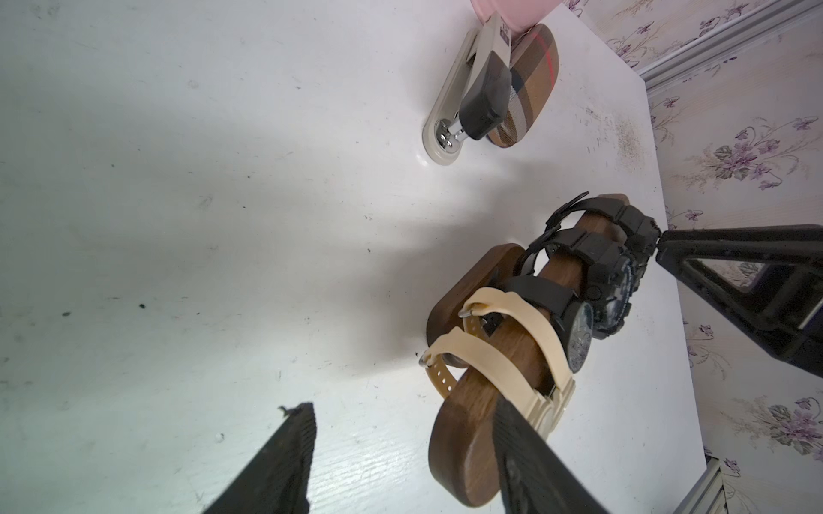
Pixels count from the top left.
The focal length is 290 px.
[request] If the gripper were to line up with the stapler at <470, 108>, would it shift left or right?
[reply] right
[request] Determine which is closer to the fingertips between the plaid case at <536, 50> and the black watch at <607, 258>.
[reply] the black watch
[request] Is the stapler at <470, 108> still farther away than 7.5 cm along the line the tool tip is pointing? (yes/no)
[reply] yes
[request] In the image seen by the wrist camera, must the arm shift upward or downward to aim at the stapler at <470, 108>?
[reply] up
